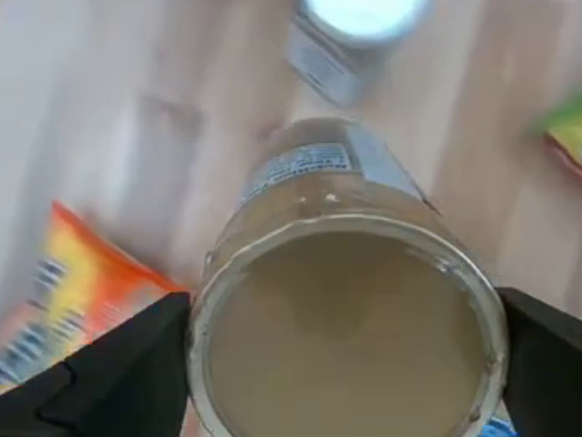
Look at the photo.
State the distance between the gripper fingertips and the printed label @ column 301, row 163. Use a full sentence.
The printed label @ column 301, row 163 lies roughly 3.9 cm from the fingertips.

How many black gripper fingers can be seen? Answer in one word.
Two

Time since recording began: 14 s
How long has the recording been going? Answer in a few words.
14 seconds

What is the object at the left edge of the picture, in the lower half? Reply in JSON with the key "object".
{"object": "orange and yellow packet"}

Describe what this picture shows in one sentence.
A black gripper holds a round brownish container end-on over a wooden surface, with colourful packets and a blurry, white-topped container around it.

